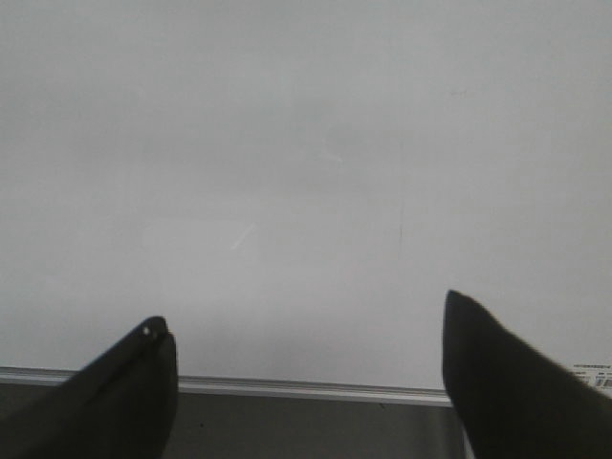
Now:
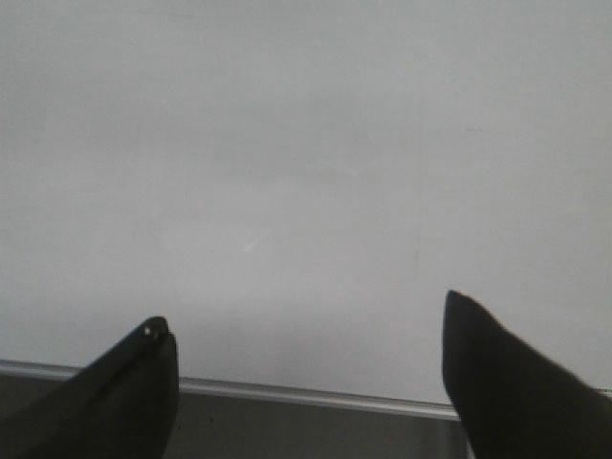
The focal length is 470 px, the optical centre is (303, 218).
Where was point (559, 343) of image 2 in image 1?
[552, 320]
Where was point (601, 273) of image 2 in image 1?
[592, 244]
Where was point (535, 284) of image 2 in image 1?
[525, 258]
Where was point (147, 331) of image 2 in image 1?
on the gripper
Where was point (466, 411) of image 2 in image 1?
on the gripper
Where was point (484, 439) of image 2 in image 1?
on the gripper
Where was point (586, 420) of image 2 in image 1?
on the gripper
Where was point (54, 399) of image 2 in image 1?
on the gripper
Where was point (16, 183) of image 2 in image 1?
out of view
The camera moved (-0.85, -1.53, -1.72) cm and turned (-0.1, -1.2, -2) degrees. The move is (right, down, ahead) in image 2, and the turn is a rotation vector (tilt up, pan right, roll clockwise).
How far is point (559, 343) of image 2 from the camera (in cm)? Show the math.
Same point in image 1: (552, 320)
Lens distortion: small
With the camera's turn undone = (552, 320) rotated by (0.1, 1.2, 2) degrees = (561, 329)
Parallax in y = 329 - 343 = -14 px
Pixels from centre = 329 - 218 = 111 px
Depth = (focal length * move down - pixels from centre * move ahead) / parallax = (470 * (-1.53) - 111 * (-1.72)) / (-14) = (-719.1 - (-190.92)) / (-14) = -528.18 / (-14) = 37.7 cm
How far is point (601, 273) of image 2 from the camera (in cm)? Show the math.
Same point in image 1: (592, 244)
Lens distortion: small
With the camera's turn undone = (592, 244) rotated by (0.1, 1.2, 2) degrees = (605, 254)
Parallax in y = 254 - 273 = -19 px
Pixels from centre = 254 - 218 = 36 px
Depth = (focal length * move down - pixels from centre * move ahead) / parallax = (470 * (-1.53) - 36 * (-1.72)) / (-19) = (-719.1 - (-61.92)) / (-19) = -657.18 / (-19) = 34.6 cm
